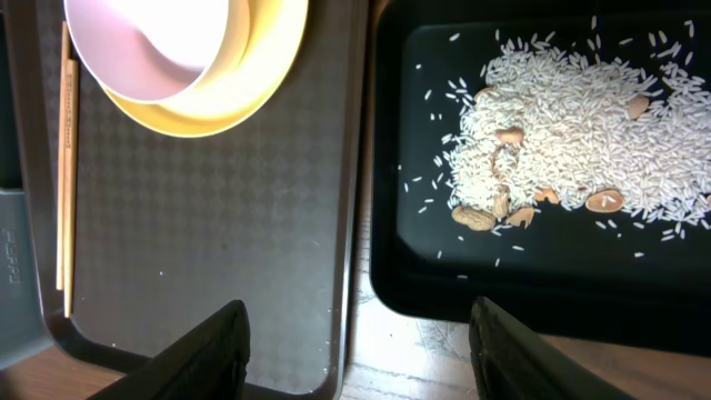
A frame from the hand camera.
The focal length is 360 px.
Compared with the fingertips, the brown tray @ (222, 222) sits off to the side by 10.4 cm left.
The forward offset of the brown tray @ (222, 222) from the gripper's fingertips along the approach axis is 18.0 cm.
